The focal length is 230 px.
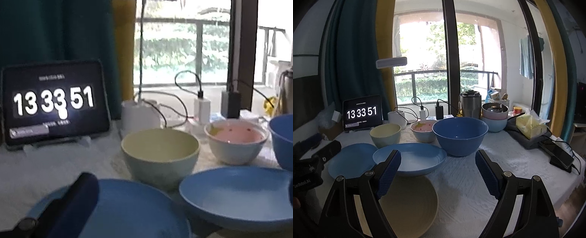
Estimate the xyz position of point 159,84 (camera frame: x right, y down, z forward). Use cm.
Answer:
(12.1, -32.3, 218.2)

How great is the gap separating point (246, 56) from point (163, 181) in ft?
1.731

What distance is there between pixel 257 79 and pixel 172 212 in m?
2.333

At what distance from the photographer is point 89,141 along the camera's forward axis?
19.07 inches

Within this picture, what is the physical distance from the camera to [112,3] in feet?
1.559

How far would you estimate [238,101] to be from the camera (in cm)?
53.7

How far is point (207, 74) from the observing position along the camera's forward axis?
2.169m

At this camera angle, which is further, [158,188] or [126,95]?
[126,95]

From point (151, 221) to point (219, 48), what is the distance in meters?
2.093

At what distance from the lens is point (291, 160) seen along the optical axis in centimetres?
29.8

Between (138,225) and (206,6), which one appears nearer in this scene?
(138,225)

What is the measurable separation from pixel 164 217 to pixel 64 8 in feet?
1.610

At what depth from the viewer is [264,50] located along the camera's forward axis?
2.127 metres

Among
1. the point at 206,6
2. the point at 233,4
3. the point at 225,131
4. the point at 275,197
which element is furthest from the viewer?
the point at 206,6

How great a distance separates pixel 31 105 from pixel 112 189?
0.281 m

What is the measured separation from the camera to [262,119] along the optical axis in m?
0.597

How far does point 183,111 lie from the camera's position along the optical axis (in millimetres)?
735

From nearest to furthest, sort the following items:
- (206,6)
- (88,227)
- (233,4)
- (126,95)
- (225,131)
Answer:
(88,227), (225,131), (126,95), (233,4), (206,6)

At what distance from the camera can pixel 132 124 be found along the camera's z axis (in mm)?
524

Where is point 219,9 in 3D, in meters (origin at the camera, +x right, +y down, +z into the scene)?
(0.653, -1.043, 1.936)

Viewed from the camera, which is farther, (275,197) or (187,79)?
(187,79)

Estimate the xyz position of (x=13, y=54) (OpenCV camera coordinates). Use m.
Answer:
(-0.341, -0.151, 0.494)

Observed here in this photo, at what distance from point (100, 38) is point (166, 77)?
1692mm
